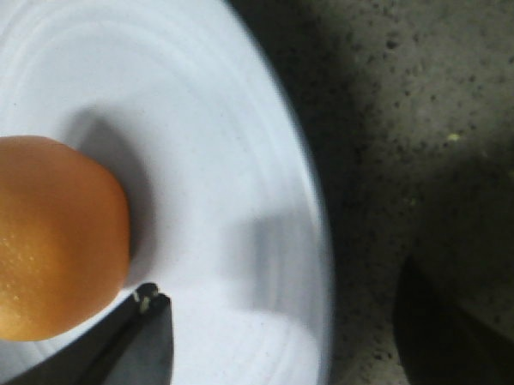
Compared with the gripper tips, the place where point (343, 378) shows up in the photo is lower.
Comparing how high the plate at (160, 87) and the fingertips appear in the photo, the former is higher.
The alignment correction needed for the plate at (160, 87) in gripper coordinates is 4.3 cm to the left and 5.4 cm up.
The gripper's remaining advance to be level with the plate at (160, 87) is 5.6 cm.
